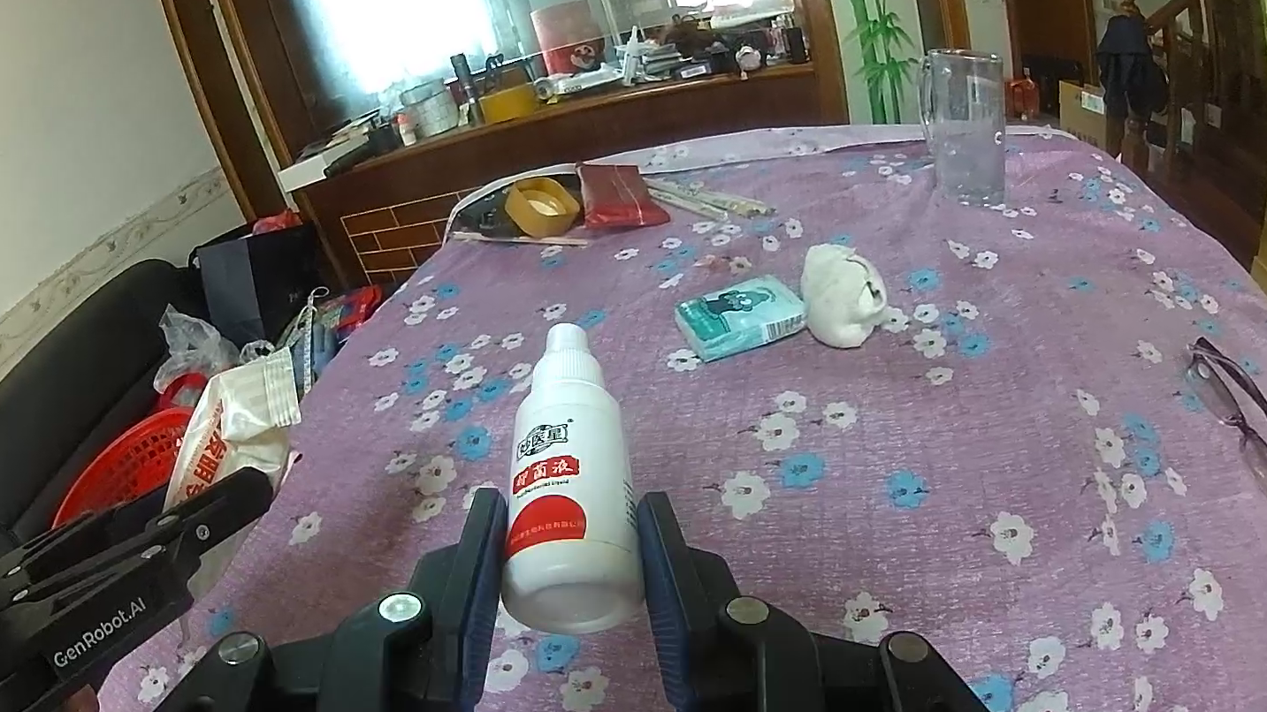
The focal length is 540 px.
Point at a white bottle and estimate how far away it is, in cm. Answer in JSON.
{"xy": [572, 496], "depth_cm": 11.0}
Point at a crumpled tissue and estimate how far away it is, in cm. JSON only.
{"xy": [842, 292], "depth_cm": 29.1}
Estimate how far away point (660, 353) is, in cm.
34.9
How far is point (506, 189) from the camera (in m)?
0.656
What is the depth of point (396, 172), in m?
1.064
